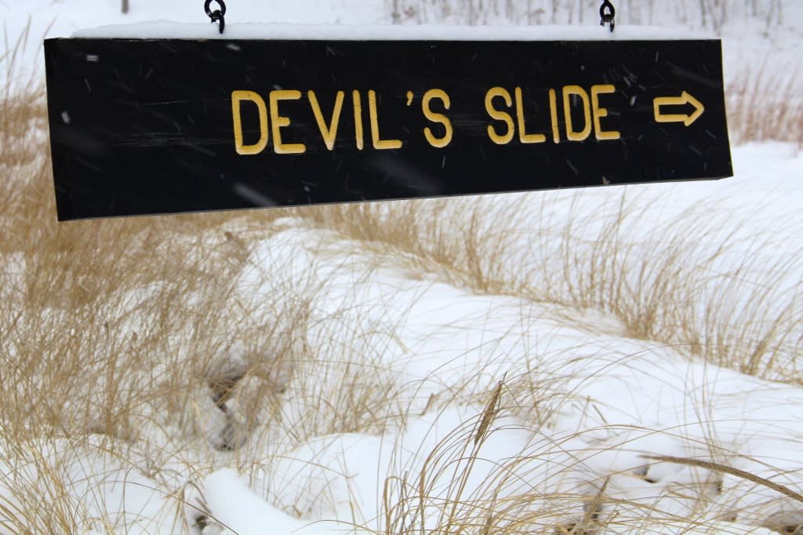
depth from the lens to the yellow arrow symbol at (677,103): 46.7 inches.
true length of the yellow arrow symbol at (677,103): 2.3 inches.
